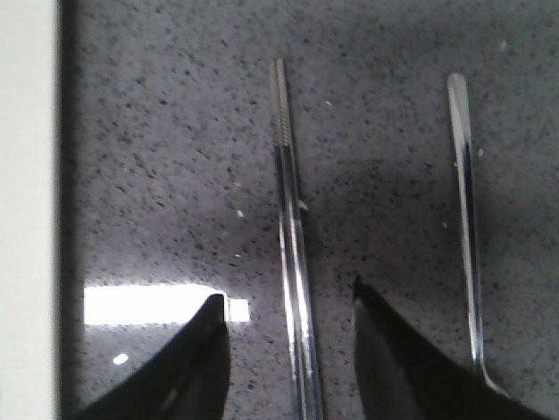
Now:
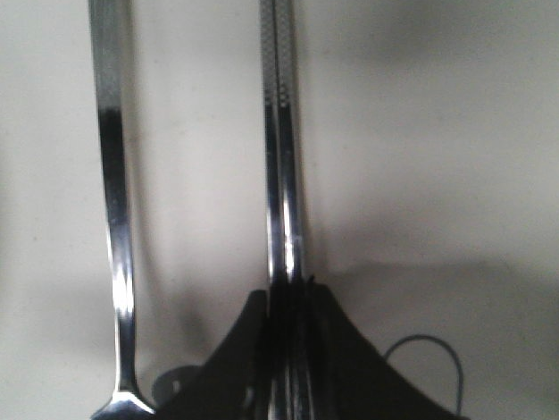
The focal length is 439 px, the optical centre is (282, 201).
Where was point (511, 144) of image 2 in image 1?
out of view
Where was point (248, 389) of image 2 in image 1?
on the gripper
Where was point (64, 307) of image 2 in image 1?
out of view
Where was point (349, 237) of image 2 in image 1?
out of view
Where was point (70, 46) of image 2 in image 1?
out of view
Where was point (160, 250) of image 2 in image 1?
out of view
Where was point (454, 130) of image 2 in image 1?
out of view
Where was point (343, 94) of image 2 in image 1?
out of view
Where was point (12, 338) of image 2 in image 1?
out of view
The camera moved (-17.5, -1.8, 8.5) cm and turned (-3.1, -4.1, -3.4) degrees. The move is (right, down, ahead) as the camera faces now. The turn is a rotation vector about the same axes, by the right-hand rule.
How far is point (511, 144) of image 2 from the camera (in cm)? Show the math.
In image 1: out of view, so can't triangulate
Depth ≈ 12.0 cm
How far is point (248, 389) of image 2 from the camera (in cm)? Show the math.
In image 1: it moves with the camera, so can't triangulate
Depth ≈ 7.2 cm
